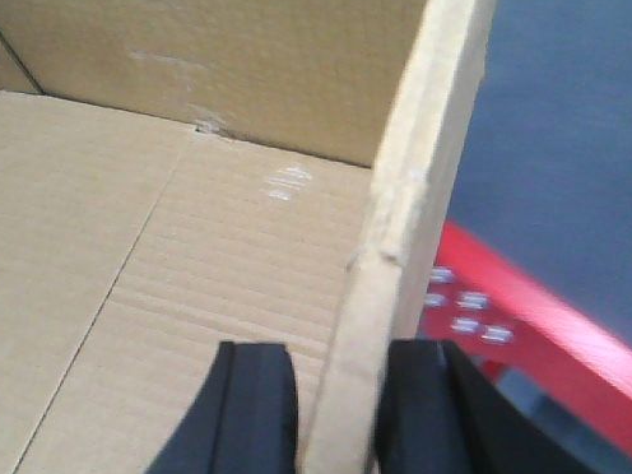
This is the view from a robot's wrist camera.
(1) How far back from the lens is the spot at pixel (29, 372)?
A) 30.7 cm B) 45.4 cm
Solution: A
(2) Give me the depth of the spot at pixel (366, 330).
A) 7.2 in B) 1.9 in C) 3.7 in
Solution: C
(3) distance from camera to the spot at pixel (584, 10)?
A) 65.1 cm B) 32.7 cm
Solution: A
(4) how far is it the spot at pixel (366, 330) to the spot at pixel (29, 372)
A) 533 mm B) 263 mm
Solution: B
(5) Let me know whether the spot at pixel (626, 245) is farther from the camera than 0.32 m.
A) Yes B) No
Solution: A
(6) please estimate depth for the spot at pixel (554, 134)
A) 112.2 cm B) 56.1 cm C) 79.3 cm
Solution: B
